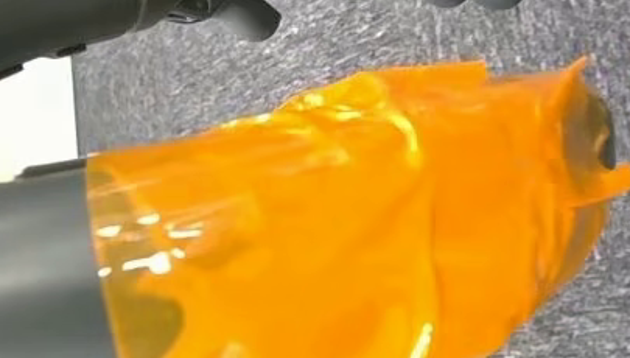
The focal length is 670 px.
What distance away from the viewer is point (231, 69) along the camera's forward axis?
980mm

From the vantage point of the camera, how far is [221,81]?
0.994 metres

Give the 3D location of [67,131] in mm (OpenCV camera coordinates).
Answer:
(-476, -92, 1319)

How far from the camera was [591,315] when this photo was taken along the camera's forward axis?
0.615 metres

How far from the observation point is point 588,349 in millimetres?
616

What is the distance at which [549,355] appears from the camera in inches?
25.28

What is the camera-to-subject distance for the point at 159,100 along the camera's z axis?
1.100 metres

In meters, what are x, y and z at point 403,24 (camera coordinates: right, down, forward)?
(0.103, -0.180, 0.770)

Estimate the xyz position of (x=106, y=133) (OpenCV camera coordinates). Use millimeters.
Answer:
(-368, -82, 1206)

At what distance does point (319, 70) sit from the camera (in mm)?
863

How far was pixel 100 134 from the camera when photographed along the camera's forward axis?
4.010ft

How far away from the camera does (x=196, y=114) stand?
1034mm
